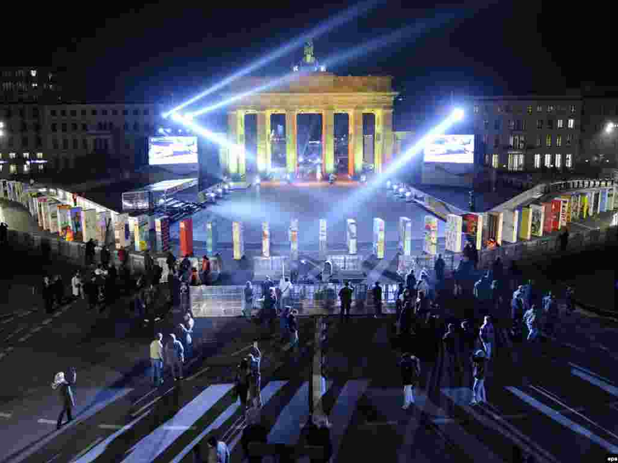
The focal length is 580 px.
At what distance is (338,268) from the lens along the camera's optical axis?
86.2 feet

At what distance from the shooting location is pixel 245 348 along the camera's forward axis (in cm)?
1830

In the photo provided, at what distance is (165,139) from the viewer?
54.5 meters

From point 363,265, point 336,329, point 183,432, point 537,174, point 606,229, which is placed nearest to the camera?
point 183,432

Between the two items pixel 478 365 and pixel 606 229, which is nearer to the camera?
pixel 478 365

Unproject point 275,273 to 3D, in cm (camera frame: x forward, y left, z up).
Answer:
(2574, 145, -187)

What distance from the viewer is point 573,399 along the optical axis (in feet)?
47.7

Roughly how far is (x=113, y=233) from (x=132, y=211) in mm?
5945

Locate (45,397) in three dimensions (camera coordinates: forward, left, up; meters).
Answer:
(14.99, 6.76, -4.27)

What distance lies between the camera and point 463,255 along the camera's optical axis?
26.3m

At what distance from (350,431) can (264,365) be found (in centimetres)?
460

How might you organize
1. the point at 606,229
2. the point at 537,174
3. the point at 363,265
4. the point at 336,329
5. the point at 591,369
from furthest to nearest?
1. the point at 537,174
2. the point at 606,229
3. the point at 363,265
4. the point at 336,329
5. the point at 591,369

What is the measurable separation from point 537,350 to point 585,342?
6.59 feet

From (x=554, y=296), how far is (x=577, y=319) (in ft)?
7.68

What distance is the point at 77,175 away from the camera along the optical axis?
217 feet

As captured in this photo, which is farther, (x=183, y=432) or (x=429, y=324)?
(x=429, y=324)

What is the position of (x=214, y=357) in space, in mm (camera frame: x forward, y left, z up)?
(17643, 2843, -3803)

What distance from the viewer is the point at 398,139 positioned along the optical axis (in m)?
68.9

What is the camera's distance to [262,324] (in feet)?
67.1

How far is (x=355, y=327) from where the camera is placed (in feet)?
65.5

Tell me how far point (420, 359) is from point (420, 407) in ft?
9.84

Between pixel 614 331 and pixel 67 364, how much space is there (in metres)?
17.6

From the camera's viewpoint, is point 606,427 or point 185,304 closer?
point 606,427
